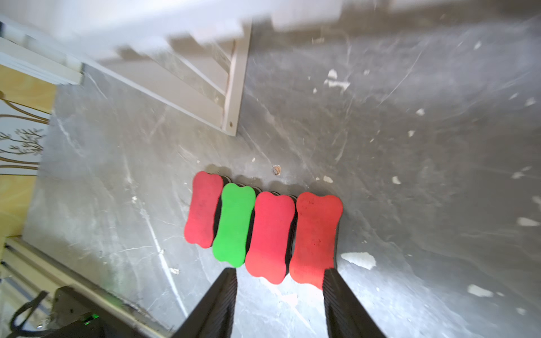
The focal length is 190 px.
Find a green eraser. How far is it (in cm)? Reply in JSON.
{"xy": [237, 196], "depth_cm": 17.8}
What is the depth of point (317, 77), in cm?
18.2
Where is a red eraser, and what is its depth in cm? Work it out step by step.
Location: (318, 210)
Endpoints: (295, 238), (334, 243)
Span in the image = sqrt((334 - 295)^2 + (243 - 238)^2) = 39 px
True span ≈ 3.0 cm
Depth = focal length * true span / span in the image = 190 * 3.0 / 39 = 14.6 cm
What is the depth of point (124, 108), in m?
0.272
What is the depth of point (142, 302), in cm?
22.6
